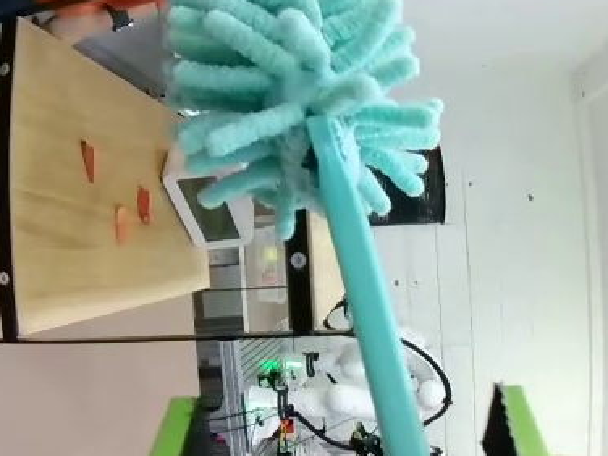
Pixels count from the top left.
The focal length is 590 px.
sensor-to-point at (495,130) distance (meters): 3.6
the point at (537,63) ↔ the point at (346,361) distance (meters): 2.1
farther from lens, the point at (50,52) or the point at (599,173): point at (599,173)
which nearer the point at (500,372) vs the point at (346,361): point at (346,361)
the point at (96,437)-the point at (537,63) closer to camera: point at (96,437)
